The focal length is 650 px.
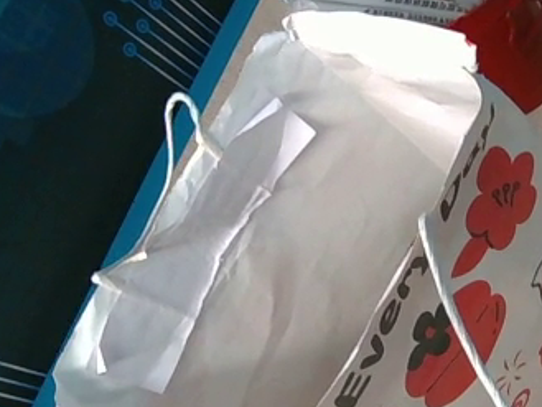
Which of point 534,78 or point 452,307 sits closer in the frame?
point 452,307

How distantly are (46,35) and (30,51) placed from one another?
2.8 cm

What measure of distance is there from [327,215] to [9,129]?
0.581m

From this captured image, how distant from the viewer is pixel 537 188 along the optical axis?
24.9 centimetres

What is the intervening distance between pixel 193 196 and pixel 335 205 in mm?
88

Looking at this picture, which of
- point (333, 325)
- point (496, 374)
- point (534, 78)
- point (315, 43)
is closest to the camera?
point (496, 374)

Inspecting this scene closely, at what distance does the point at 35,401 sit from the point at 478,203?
2.574 feet

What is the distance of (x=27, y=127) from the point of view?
2.735 feet

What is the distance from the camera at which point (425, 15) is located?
48.4 centimetres

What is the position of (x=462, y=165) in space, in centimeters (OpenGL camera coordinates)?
(6.4, 1.3, -21.0)

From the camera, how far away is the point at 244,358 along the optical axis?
34.7 cm

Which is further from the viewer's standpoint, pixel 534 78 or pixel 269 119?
pixel 534 78

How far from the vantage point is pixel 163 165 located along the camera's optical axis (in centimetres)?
91.4

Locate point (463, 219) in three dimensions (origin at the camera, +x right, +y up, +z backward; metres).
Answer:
(0.070, -0.006, -0.228)

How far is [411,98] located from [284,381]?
0.175 meters

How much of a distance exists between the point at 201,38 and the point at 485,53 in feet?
1.887

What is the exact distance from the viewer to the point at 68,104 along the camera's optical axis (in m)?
0.860

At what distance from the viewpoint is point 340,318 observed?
38.1 centimetres

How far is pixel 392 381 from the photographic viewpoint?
8.65 inches

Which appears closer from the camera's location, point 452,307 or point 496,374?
point 452,307

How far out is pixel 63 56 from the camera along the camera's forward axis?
0.850 m

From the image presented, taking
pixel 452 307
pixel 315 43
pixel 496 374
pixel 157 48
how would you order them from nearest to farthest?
pixel 452 307 → pixel 496 374 → pixel 315 43 → pixel 157 48

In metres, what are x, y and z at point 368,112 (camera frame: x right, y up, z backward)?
(0.050, 0.046, -0.329)
